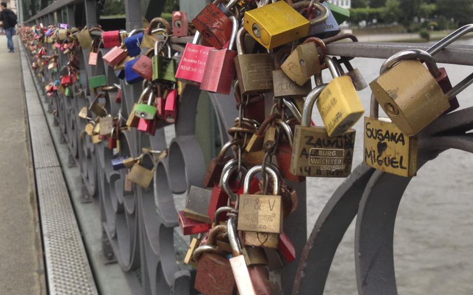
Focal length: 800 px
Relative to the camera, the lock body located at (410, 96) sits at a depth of 55 cm.
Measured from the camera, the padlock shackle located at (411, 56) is 56 cm away.
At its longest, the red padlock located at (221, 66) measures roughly 8 cm.
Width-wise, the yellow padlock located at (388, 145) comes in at 4 cm.
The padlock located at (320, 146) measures 5 cm across.
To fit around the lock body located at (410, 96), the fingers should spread 5 cm.
